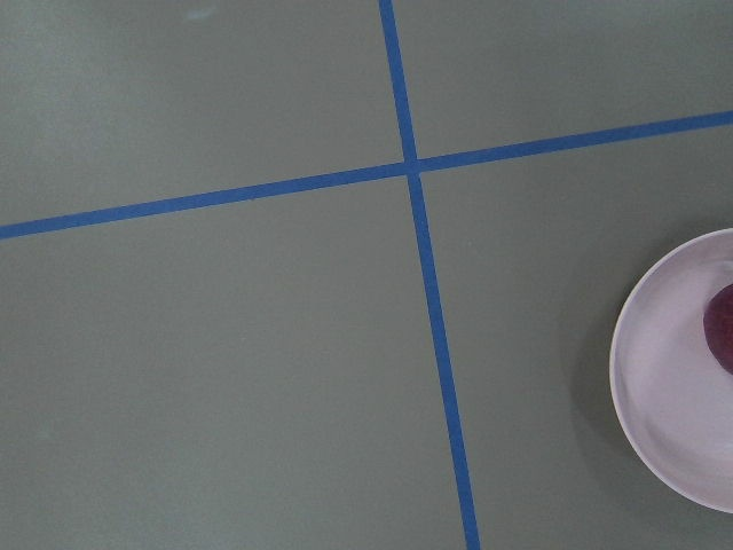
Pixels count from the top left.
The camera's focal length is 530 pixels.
The spot at column 121, row 353 has a depth from the camera of 401 millimeters.
In this image, the depth of the spot at column 686, row 463 is roughly 381 millimeters.
The spot at column 440, row 464 sits 395 millimeters from the camera.
